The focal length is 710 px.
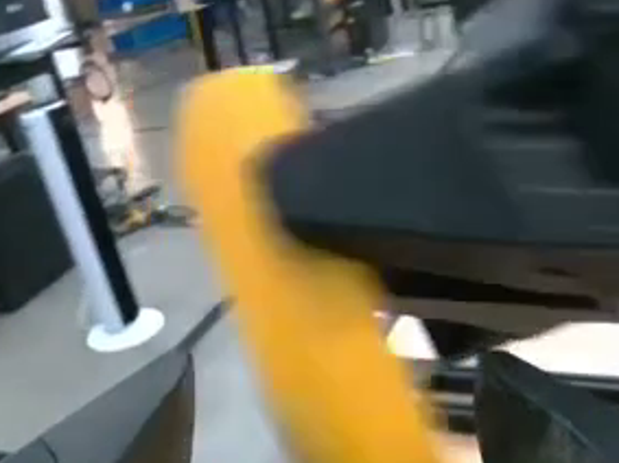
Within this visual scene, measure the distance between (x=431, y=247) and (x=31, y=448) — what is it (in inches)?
2.27

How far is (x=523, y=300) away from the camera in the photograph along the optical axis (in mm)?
128

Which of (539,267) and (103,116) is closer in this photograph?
(539,267)

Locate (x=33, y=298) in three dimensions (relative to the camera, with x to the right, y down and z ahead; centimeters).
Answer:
(-122.9, 29.8, 308.6)

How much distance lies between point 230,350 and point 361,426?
2400 mm

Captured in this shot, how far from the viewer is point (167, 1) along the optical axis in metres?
4.946

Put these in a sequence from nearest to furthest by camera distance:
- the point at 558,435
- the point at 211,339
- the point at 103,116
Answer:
the point at 558,435
the point at 211,339
the point at 103,116

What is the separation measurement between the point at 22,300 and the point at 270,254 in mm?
3205

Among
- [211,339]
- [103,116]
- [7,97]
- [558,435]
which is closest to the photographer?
[558,435]

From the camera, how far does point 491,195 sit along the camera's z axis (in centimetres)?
10.0

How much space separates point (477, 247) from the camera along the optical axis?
0.100 metres

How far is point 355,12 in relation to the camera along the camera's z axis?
16.176ft

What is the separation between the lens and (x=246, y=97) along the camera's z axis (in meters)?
0.099

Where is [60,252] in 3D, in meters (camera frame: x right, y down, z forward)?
(-1.153, 0.098, 3.216)

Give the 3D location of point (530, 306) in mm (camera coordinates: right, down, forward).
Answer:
(40, 14, 129)

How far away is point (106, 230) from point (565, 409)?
98.12 inches

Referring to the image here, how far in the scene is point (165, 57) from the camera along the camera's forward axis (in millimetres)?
5356

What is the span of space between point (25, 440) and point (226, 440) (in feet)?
2.187

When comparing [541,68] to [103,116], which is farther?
[103,116]

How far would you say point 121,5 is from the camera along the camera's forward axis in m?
4.925

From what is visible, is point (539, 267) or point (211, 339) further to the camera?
point (211, 339)

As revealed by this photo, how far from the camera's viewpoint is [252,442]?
1.995 metres

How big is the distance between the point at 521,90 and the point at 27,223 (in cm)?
320.7
